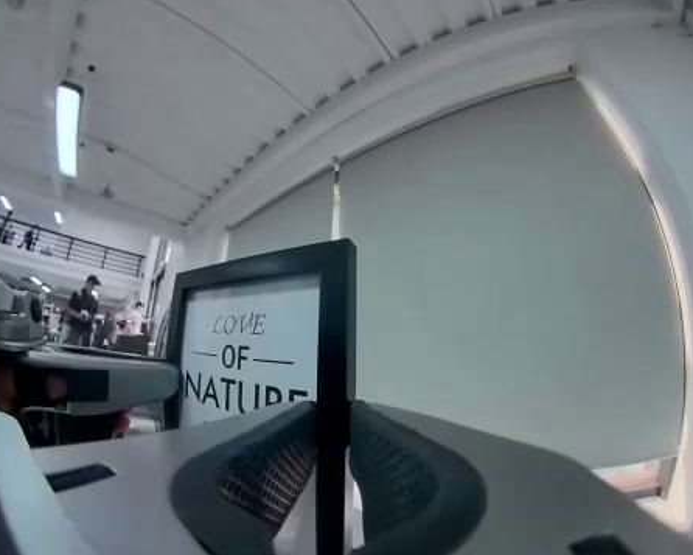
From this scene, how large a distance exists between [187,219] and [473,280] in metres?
4.469

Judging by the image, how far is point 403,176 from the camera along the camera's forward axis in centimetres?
167.1

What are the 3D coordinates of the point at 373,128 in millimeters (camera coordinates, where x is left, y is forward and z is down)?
(-238, 1786, -1244)

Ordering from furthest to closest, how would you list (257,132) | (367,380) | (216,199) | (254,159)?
(216,199) > (254,159) > (257,132) > (367,380)

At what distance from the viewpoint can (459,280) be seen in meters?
1.288

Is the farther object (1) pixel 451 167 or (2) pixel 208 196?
(2) pixel 208 196

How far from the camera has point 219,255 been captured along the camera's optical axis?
10.034 ft

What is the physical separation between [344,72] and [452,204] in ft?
4.705

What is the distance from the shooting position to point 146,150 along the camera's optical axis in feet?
6.804

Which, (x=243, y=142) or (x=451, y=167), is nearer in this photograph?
(x=451, y=167)

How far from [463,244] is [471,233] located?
8.1 cm

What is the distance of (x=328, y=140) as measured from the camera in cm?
200.2

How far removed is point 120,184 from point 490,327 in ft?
15.145

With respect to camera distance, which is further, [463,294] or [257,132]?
[257,132]

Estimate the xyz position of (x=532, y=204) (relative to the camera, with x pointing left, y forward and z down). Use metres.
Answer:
(-1.047, 1.122, -0.415)

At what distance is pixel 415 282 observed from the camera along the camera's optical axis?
1.444 metres

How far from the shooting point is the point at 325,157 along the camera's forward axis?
2118 millimetres

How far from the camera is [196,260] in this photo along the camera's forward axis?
11.302ft

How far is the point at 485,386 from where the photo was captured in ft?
3.465

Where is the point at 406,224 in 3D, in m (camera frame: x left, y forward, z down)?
(-0.409, 1.574, -0.361)

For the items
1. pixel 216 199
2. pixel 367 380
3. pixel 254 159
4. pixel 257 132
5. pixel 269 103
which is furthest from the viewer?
pixel 216 199

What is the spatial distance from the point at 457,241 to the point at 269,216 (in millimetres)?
2071

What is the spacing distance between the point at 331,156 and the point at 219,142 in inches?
51.84
